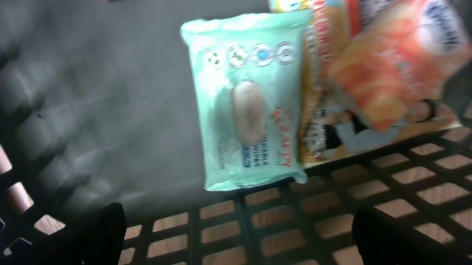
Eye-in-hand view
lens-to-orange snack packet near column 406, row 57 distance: 13.8 centimeters.
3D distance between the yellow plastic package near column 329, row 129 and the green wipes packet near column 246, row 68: 7.6 centimeters.
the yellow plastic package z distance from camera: 17.6 centimeters.
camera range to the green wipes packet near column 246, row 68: 15.4 centimeters.
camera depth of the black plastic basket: 15.6 centimeters.
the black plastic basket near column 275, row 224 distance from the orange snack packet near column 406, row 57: 12.9 centimeters.
